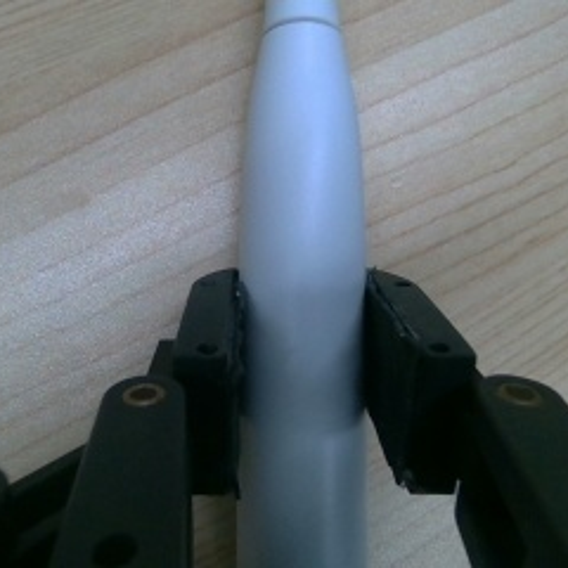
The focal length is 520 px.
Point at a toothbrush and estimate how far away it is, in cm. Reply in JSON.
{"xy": [301, 237], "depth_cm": 8.5}
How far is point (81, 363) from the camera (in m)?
0.109
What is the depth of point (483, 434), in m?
0.066
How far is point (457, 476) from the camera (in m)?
0.077
